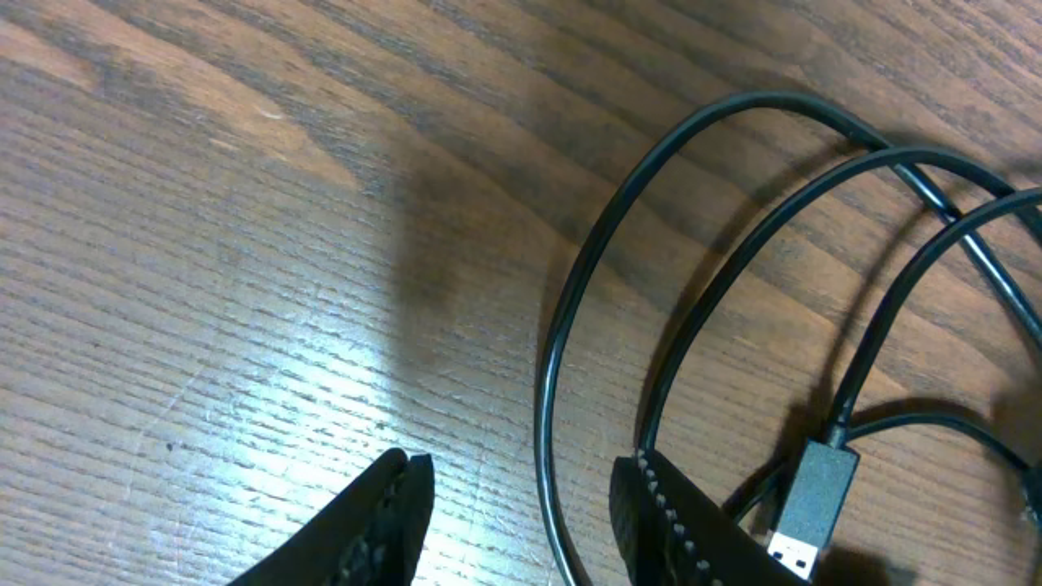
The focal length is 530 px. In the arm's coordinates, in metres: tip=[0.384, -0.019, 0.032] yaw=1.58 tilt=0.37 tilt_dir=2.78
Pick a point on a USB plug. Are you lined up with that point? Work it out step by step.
USB plug: pixel (809, 508)
Where the gripper would land: (499, 407)
Offset right in the image ≈ 0.083 m
Offset up in the image ≈ -0.029 m
Image right, in the arm's axes = (cos(yaw), sin(yaw)) = (cos(1.58), sin(1.58)) = (-0.009, 1.000)
Image up, in the arm's axes = (-sin(yaw), cos(yaw)) = (-1.000, -0.009)
Move = offset right * image right + offset up * image up = 0.083 * (-0.009, 1.000) + (-0.029) * (-1.000, -0.009) = (0.028, 0.083) m
Goal = tip + move = (0.384, -0.019) + (0.028, 0.083) = (0.412, 0.064) m
Distance to move = sqrt(0.028^2 + 0.083^2) = 0.088 m
Lined up (within 0.02 m)? 0.088 >= 0.02, so no
